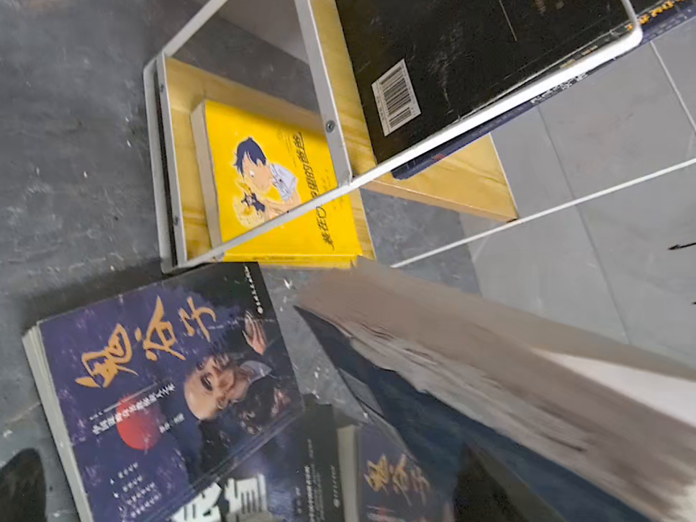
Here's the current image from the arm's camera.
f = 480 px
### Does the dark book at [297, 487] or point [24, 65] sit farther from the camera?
That would be the dark book at [297, 487].

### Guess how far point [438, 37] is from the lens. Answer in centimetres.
I'd estimate 29.4 cm.

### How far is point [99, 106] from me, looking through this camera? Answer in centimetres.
I'd say 39.9 cm.

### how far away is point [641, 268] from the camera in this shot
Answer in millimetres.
Somewhere near 880 mm.

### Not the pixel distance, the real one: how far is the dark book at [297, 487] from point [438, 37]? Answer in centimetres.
approx 36.6 cm

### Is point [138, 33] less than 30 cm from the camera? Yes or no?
no

